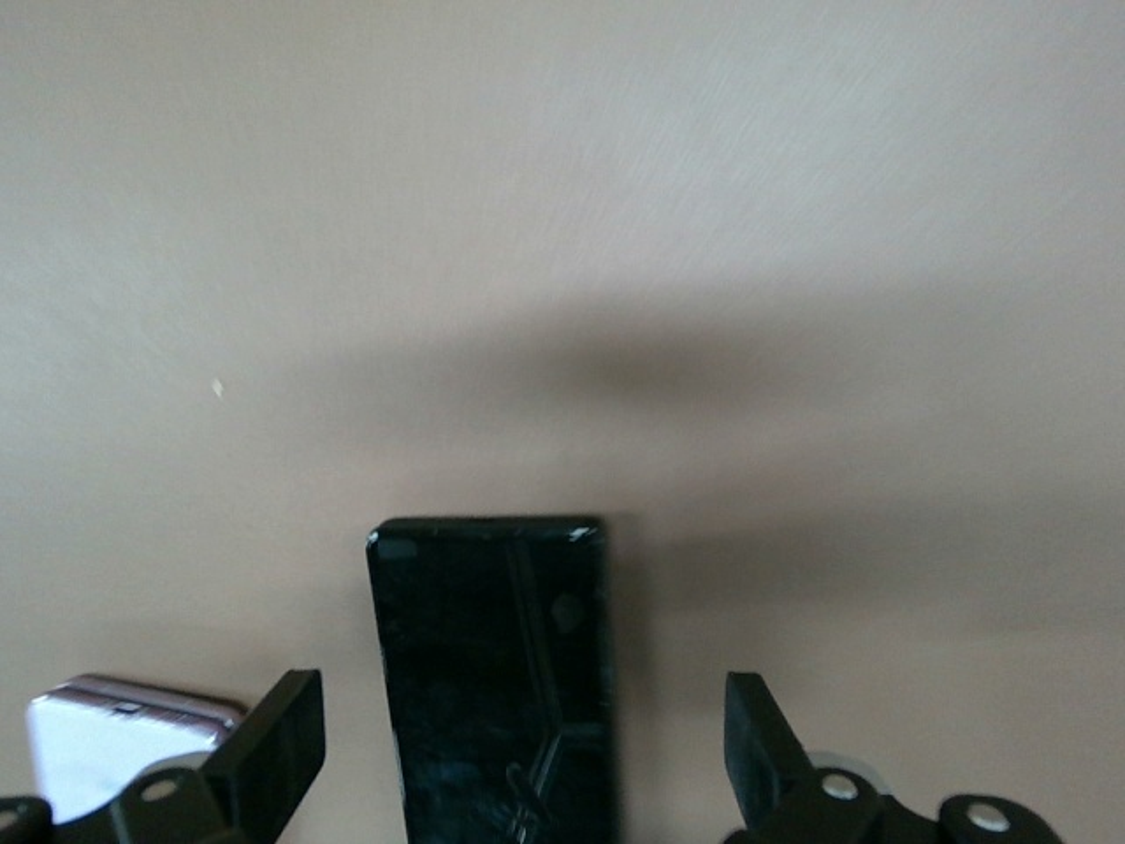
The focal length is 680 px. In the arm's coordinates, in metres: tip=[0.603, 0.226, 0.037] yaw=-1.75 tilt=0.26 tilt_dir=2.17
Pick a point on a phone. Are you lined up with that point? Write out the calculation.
Phone: pixel (489, 605)
Going straight down, the gripper lands at: (552, 617)
Error right in the picture ≈ -0.019 m
Error up in the picture ≈ 0.003 m
Picture right, in the arm's axes = (cos(yaw), sin(yaw)) = (cos(-1.75), sin(-1.75)) = (-0.178, -0.984)
Picture up, in the arm's axes = (-sin(yaw), cos(yaw)) = (0.984, -0.178)
Move = error right × picture right + error up × picture up = -0.019 × (-0.178, -0.984) + 0.003 × (0.984, -0.178) = (0.006, 0.018) m
New position = tip + move = (0.603, 0.226) + (0.006, 0.018) = (0.609, 0.244) m
Distance to move = √(0.006² + 0.018²) = 0.019 m
Lined up (within 0.02 m)? 0.019 < 0.02, so yes
